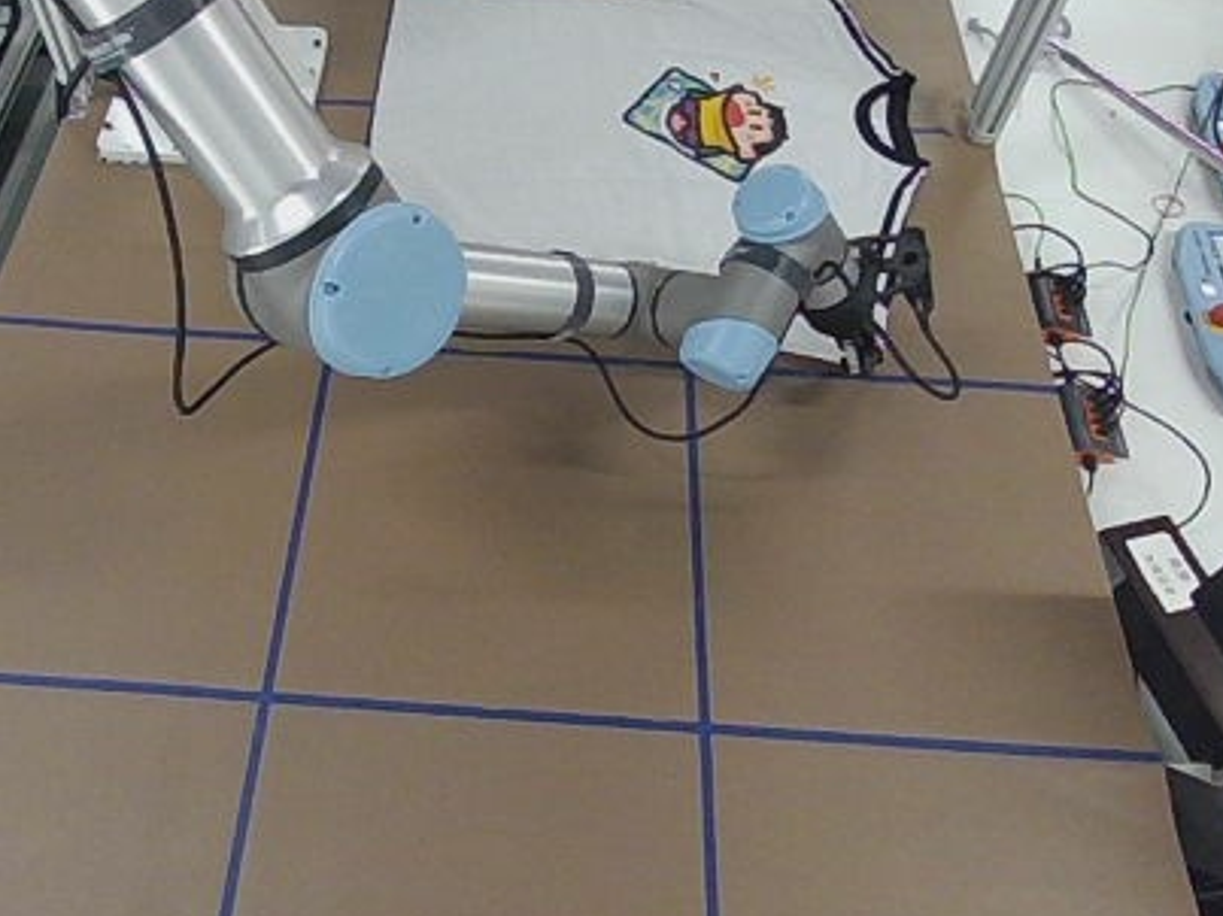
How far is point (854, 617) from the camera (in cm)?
106.9
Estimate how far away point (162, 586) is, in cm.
108.6
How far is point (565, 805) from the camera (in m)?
0.969
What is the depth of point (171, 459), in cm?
116.6
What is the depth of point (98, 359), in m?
1.241
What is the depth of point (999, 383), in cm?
122.6
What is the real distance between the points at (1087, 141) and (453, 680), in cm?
121.9
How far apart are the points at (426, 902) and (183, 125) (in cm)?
64.9
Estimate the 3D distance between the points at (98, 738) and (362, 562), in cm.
28.4
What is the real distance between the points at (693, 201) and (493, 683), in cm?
65.5
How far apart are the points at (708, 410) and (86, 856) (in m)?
0.733
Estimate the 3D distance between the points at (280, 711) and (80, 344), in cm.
49.4
